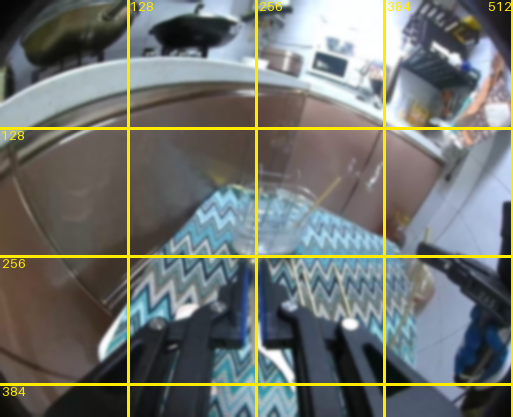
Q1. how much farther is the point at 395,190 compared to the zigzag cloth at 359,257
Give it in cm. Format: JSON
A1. {"value_cm": 47.8}

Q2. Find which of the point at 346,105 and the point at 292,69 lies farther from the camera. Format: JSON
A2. {"value": "point at 292,69"}

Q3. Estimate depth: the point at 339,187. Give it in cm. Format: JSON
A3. {"value_cm": 111.2}

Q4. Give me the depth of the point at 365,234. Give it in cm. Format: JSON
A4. {"value_cm": 52.2}

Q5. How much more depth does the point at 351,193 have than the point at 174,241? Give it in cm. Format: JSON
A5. {"value_cm": 70.8}

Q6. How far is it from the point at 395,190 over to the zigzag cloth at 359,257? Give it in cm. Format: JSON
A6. {"value_cm": 77.4}

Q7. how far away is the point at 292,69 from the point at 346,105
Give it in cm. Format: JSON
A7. {"value_cm": 57.2}

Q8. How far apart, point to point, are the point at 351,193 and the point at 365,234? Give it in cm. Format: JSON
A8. {"value_cm": 65.5}

